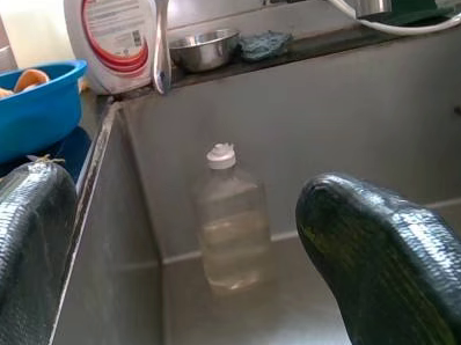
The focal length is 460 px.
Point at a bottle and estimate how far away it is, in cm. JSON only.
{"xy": [232, 222], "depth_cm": 49.5}
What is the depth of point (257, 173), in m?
0.551
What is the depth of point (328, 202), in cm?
9.1
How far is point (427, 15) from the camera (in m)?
0.486
